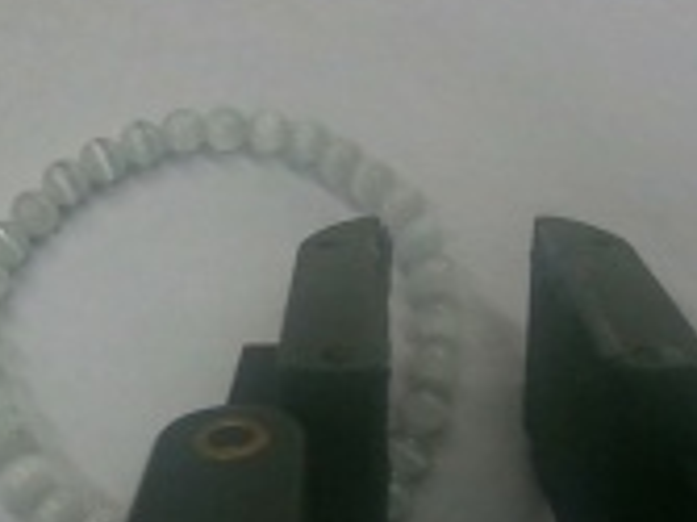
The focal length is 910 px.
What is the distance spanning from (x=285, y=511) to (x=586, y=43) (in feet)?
0.321

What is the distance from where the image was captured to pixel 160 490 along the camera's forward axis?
66mm

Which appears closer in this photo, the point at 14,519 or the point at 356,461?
the point at 356,461

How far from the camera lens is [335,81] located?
0.440ft

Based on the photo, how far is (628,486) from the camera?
0.074 m

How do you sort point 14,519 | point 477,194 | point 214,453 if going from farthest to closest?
point 477,194, point 14,519, point 214,453

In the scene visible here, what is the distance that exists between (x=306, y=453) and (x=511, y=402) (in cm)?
4.4

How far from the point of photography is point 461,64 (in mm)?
135

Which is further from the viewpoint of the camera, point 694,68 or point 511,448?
point 694,68

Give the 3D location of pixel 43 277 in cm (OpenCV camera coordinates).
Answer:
(-3.9, 0.2, 11.9)

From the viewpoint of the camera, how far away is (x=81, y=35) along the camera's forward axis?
0.140m

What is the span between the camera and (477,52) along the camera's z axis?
0.137 m

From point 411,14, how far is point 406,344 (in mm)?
56

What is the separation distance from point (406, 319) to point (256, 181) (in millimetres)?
29

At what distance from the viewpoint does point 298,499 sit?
6.5 centimetres

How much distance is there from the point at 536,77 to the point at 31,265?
75 millimetres

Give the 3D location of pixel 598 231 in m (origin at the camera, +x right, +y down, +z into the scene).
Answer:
(0.026, -0.003, 0.094)

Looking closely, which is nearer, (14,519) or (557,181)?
(14,519)

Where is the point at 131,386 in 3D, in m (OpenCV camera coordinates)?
(-0.026, 0.015, 0.110)

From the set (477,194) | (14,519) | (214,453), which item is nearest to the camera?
(214,453)

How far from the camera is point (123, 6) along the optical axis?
0.469ft

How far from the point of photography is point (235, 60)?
13.7cm

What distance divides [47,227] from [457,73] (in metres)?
0.062
